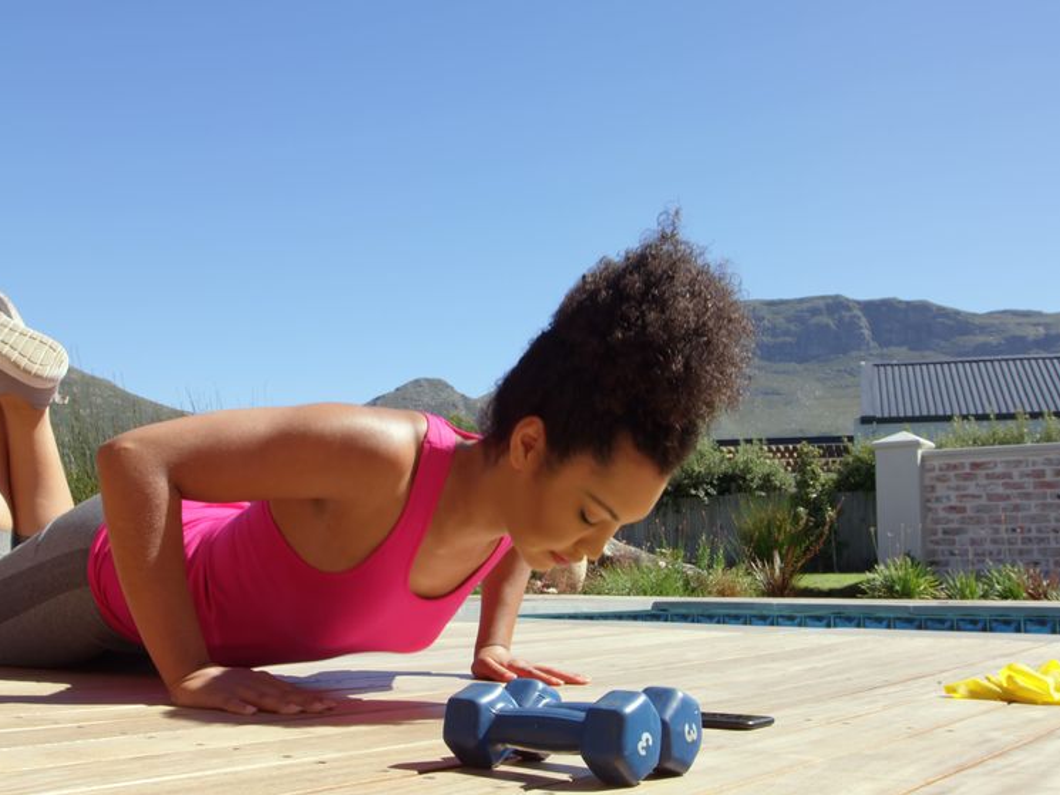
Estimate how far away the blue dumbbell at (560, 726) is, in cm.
155.6
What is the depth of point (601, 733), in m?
1.584
